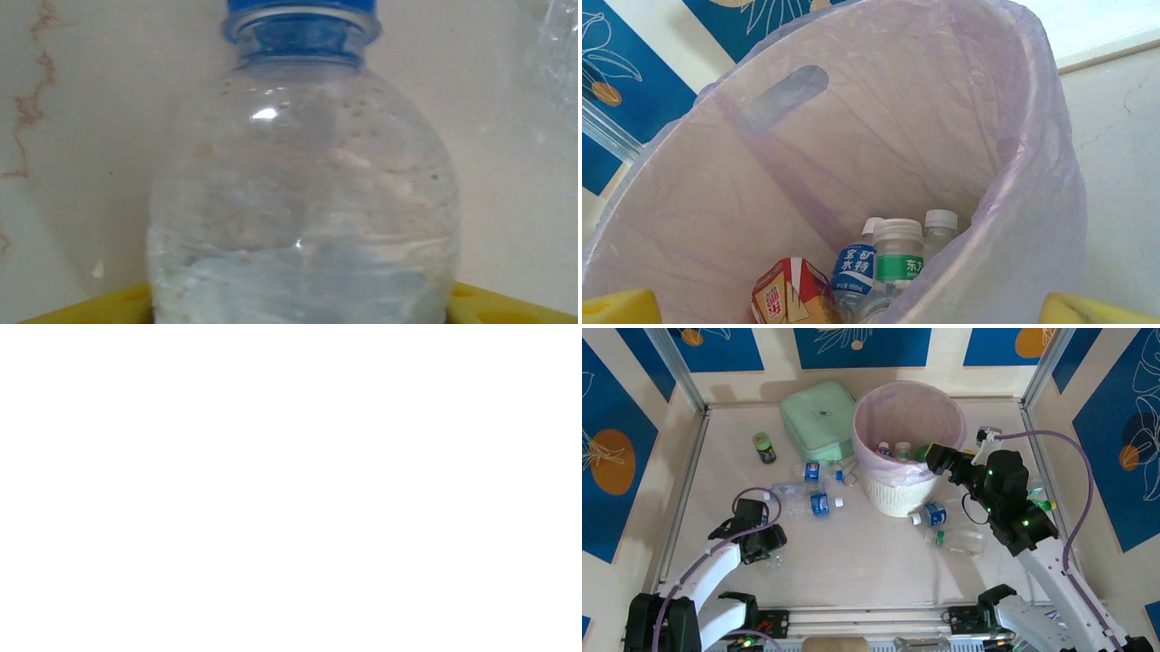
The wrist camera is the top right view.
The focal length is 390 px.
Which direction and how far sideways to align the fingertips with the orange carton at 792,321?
left: 0.038 m
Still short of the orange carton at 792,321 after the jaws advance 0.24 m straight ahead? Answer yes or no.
no
